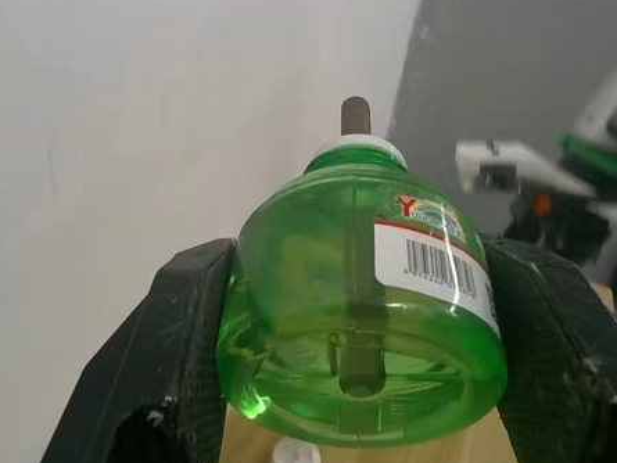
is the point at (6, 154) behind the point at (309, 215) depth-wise Yes.
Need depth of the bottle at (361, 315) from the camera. Roughly 6.8 cm from the viewpoint.
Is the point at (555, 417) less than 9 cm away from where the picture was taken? Yes.
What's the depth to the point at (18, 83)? Looks like 19.8 cm.
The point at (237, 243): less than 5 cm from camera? No.
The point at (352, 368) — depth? About 7.7 cm.
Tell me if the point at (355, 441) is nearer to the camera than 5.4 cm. No.
